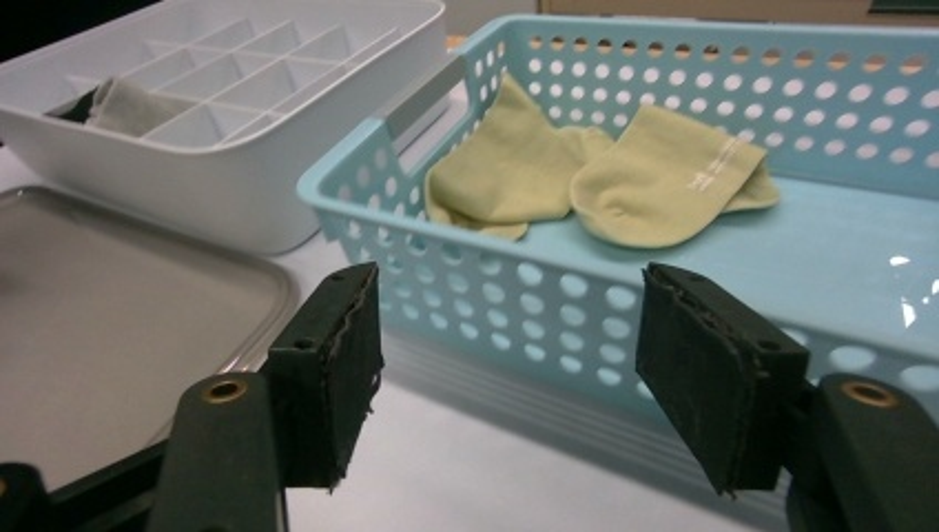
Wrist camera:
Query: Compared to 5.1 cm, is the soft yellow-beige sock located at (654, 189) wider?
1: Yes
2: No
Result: 1
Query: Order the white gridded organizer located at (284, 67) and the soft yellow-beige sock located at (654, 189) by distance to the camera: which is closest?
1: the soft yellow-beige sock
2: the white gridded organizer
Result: 1
